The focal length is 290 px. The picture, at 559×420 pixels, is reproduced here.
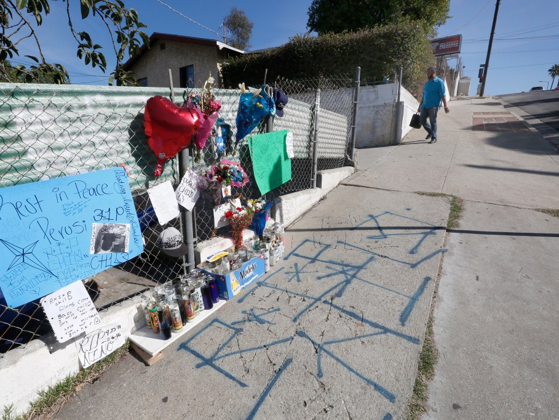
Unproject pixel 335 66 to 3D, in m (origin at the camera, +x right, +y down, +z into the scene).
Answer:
(1.99, -5.14, 10.44)

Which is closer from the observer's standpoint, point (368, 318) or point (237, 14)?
point (368, 318)

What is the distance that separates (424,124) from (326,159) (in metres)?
4.04

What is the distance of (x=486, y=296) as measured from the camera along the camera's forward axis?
2.63m

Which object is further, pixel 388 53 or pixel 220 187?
pixel 388 53

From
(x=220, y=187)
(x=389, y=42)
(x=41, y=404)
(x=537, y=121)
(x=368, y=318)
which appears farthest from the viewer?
(x=537, y=121)

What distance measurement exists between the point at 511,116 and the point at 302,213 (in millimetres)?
13053

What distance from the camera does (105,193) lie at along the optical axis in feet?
6.74

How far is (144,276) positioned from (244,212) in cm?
141

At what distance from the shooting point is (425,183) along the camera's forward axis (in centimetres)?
531

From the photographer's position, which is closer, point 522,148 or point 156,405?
point 156,405

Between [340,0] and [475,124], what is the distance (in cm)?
975

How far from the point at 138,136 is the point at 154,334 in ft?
5.20

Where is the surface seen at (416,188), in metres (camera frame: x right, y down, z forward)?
(2.34, -0.37, 5.06)

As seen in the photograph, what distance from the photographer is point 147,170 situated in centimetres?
238

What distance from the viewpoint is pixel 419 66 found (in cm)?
1008

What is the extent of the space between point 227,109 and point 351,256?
2.10 m

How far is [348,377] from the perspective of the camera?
1.90m

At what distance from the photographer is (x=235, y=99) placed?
3126 mm

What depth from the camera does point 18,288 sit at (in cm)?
167

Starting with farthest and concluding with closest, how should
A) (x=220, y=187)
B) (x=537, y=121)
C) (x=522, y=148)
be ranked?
(x=537, y=121) → (x=522, y=148) → (x=220, y=187)

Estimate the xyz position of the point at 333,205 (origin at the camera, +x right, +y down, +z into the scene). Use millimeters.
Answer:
(853, -65, 4639)

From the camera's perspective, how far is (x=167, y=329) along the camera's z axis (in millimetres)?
2168
